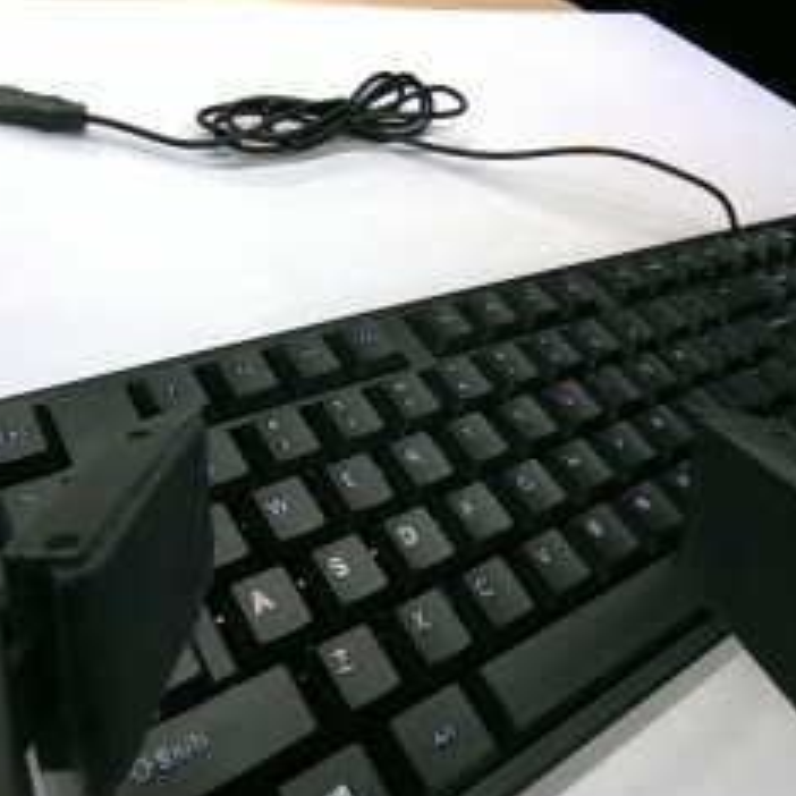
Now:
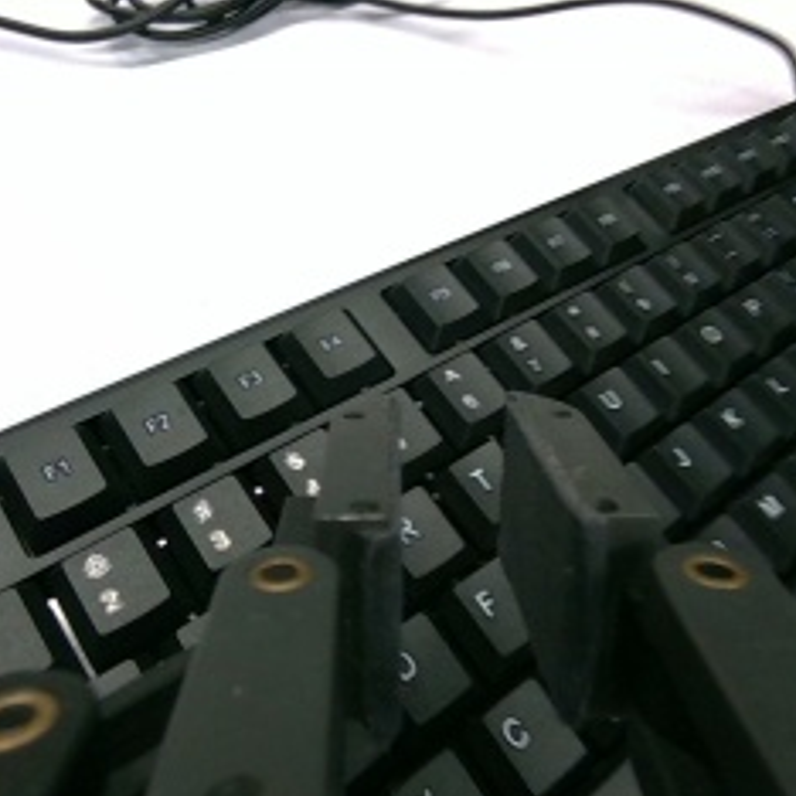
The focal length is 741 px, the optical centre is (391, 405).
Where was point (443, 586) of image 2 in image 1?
[440, 493]
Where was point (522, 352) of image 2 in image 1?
[503, 361]
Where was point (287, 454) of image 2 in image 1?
[332, 400]
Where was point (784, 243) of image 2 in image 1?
[707, 318]
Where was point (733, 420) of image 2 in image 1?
[658, 423]
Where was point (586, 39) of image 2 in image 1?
[567, 180]
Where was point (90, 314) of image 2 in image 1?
[188, 320]
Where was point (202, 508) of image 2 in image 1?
[273, 424]
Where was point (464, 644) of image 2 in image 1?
[449, 530]
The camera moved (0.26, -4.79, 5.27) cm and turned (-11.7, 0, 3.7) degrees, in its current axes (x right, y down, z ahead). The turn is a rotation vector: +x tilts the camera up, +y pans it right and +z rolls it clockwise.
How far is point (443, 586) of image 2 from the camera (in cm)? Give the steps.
Match in image 1: (440, 493)
Lens distortion: small
Corrected for the turn = (440, 493) rotated by (11.7, 0, -3.7) degrees = (441, 338)
Shift in y = 338 − 586 = -248 px
Pixels from centre = 338 − 405 = -67 px
Depth = (focal length × move down − pixels from centre × move ahead) ÷ shift = (741 × (-4.79) − (-67) × 5.27) ÷ (-248) = (-3549.39 − (-353.09)) ÷ (-248) = -3196.3 ÷ (-248) = 12.9 cm
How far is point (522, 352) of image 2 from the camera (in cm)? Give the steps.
Match in image 1: (503, 361)
Lens distortion: small
Corrected for the turn = (503, 361) rotated by (11.7, 0, -3.7) degrees = (499, 198)
Shift in y = 198 − 352 = -154 px
Pixels from centre = 198 − 405 = -207 px
Depth = (focal length × move down − pixels from centre × move ahead) ÷ shift = (741 × (-4.79) − (-207) × 5.27) ÷ (-154) = (-3549.39 − (-1090.89)) ÷ (-154) = -2458.5 ÷ (-154) = 16.0 cm
